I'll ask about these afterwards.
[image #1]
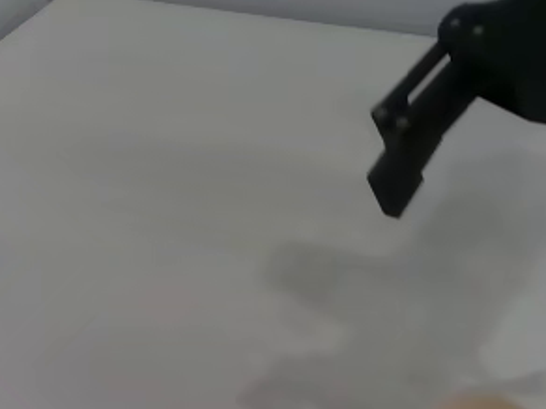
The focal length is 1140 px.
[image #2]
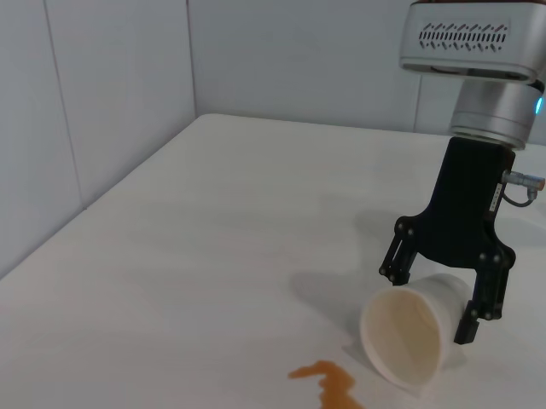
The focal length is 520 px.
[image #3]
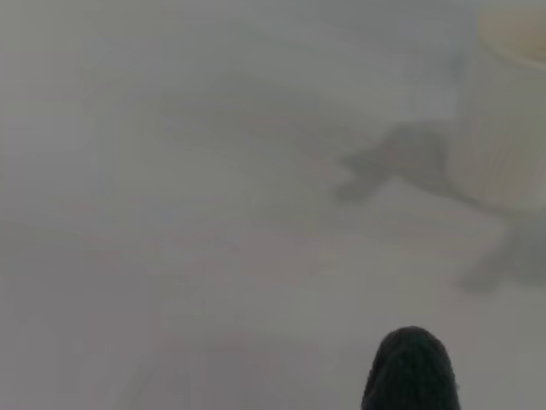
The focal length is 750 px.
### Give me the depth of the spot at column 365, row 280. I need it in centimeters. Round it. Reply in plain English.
About 33 cm.

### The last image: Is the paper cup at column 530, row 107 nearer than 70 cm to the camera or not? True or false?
True

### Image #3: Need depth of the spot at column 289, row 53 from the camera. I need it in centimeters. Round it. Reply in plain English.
Close to 48 cm.

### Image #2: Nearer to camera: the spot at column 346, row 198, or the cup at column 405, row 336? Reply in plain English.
The cup at column 405, row 336 is closer to the camera.

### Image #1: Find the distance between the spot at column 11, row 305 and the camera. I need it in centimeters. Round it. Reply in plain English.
53 cm, roughly.

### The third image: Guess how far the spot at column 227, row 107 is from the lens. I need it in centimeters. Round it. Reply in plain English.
42 cm.

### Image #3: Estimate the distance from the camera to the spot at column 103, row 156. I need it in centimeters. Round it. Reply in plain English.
37 cm or so.

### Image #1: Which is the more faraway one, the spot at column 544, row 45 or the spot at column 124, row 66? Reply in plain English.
The spot at column 124, row 66, it's more distant.

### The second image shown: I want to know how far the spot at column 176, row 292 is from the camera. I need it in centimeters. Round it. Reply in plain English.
It's about 49 cm away.

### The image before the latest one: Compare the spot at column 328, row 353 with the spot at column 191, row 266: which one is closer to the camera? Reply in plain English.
Pretty sure it's the spot at column 328, row 353.

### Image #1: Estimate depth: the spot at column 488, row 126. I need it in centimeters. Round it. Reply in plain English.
Close to 76 cm.

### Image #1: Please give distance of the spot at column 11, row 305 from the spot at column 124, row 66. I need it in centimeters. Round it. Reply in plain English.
Estimated: 31 cm.

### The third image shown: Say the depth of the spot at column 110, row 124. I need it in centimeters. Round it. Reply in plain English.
Looks like 39 cm.

